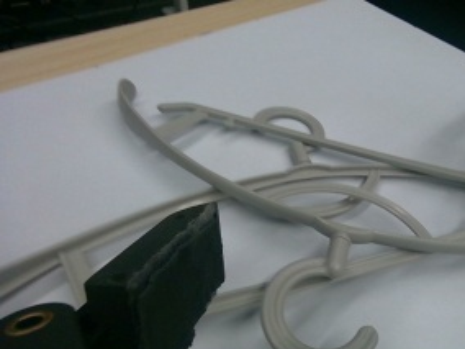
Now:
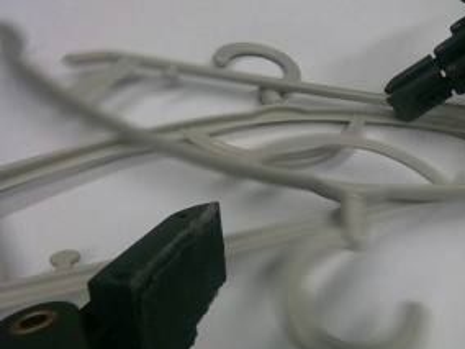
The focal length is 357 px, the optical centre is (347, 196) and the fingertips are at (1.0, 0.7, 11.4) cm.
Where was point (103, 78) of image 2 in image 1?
[180, 123]
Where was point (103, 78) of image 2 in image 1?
[180, 123]
